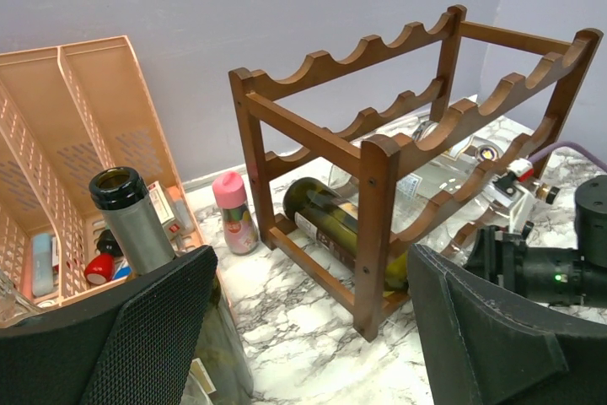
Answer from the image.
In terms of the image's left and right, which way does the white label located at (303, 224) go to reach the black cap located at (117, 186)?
Left
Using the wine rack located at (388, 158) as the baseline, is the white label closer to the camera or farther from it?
Farther
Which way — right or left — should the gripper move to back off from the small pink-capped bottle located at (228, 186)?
Right
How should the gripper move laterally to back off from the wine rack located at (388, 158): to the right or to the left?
Left
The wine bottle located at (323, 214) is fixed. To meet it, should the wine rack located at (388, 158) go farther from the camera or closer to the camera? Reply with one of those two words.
Farther
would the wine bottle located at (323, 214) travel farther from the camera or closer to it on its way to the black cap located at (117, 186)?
Closer
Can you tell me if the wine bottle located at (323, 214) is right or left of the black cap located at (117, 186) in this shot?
Right
